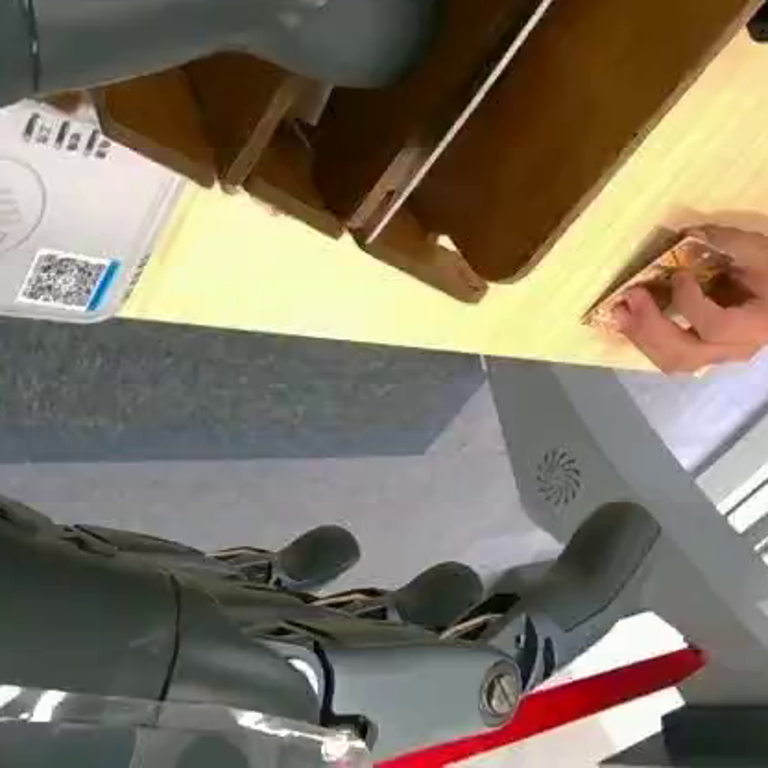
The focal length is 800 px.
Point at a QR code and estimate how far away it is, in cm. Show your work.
Pixel: (67, 279)
Edges: (28, 274), (106, 287)
Size in the image = √((106 − 28)² + (287 − 274)²) = 79 px
Real size ≈ 2.4 cm
Depth = focal length × real size / size in the image = 800 × 2.4 / 79 = 24.3 cm
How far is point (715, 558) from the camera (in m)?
1.198
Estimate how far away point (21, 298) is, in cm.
25.0
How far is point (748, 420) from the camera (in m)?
3.262
